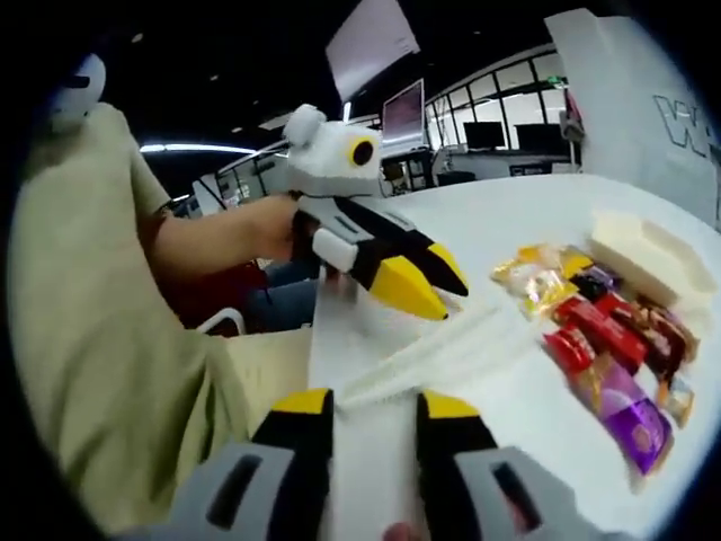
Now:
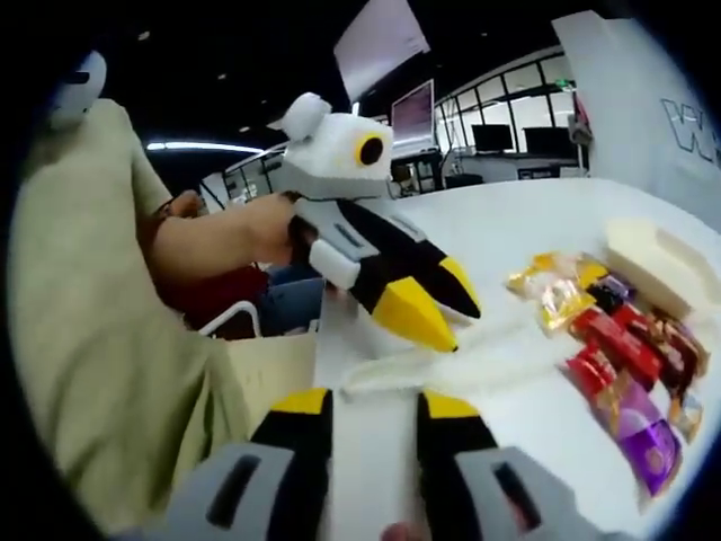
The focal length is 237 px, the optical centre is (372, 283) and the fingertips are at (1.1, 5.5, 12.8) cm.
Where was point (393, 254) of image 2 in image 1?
[386, 239]
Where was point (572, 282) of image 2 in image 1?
[556, 272]
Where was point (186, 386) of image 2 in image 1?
[188, 377]
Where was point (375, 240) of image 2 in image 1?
[370, 229]
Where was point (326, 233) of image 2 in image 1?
[327, 223]
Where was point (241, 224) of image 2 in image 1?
[244, 220]
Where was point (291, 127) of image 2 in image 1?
[291, 134]
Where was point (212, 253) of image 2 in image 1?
[215, 248]
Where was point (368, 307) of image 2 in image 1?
[366, 284]
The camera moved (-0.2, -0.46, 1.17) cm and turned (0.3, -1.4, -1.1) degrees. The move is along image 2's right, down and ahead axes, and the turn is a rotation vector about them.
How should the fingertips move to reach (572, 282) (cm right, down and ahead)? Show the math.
In image 1: (556, 272)
Lens distortion: too large to triangulate
Estimated depth ~ 14.6 cm
Right of the camera ~ 16.7 cm
Down from the camera ~ -0.1 cm
From the fingertips = (right, down, depth) - fingertips = (16.7, -0.1, 14.6) - (1.1, 5.5, 12.8) = (15.6, -5.6, 1.8) cm
Between the fingers? no
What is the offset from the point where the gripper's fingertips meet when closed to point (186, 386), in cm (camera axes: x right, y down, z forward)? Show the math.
In image 1: (188, 377)
Lens distortion: too large to triangulate
Estimated depth ~ 14.0 cm
Right of the camera ~ -15.8 cm
Down from the camera ~ 8.7 cm
From the fingertips = (right, down, depth) - fingertips = (-15.8, 8.7, 14.0) - (1.1, 5.5, 12.8) = (-16.9, 3.2, 1.2) cm
Between the fingers? no
